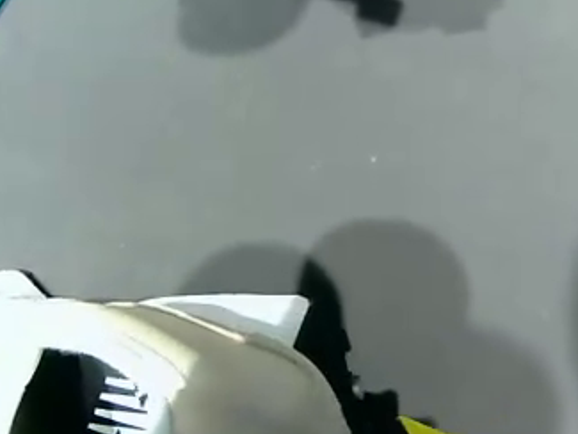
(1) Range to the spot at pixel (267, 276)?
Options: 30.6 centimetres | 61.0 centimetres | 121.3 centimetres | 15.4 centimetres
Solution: 15.4 centimetres
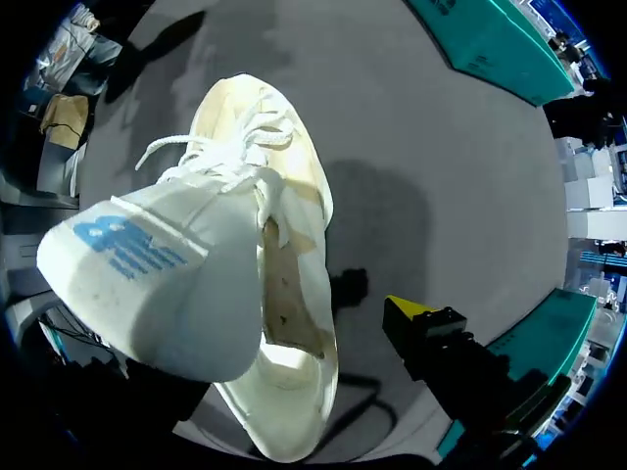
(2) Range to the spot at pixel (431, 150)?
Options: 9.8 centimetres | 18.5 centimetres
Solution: 18.5 centimetres
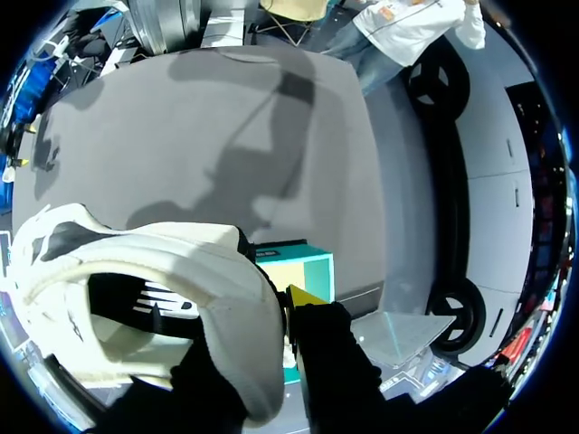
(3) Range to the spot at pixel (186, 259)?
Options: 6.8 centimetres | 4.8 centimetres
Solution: 6.8 centimetres
